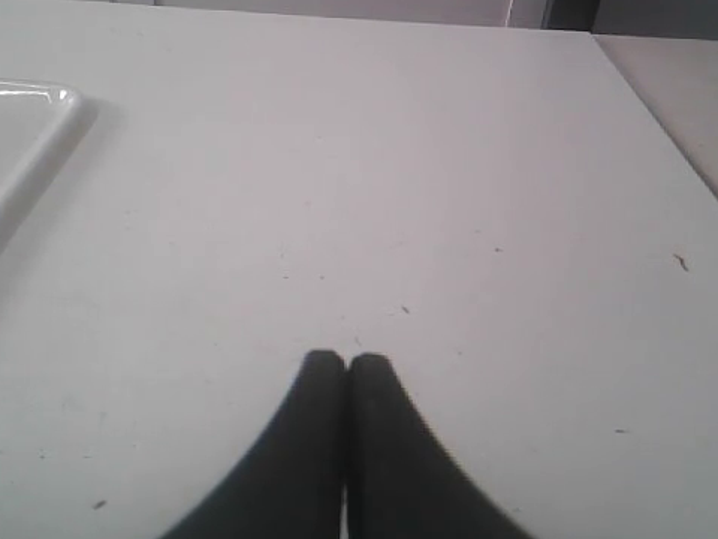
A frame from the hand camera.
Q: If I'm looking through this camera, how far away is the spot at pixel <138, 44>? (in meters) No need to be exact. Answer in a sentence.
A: Its depth is about 0.62m.
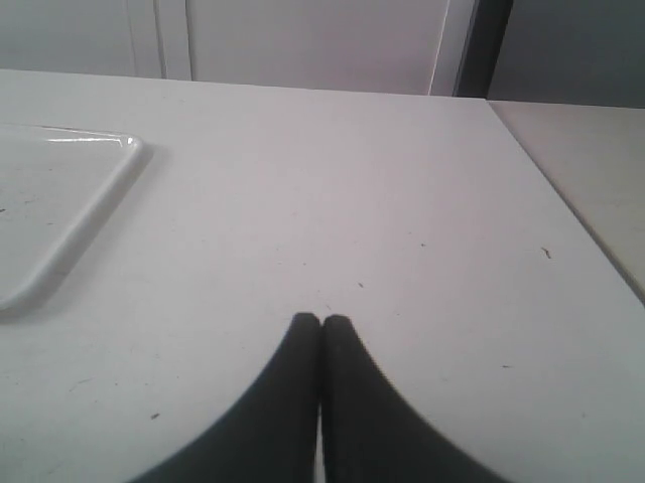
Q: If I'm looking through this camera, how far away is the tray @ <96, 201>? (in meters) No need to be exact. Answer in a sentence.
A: Its depth is about 0.44m.
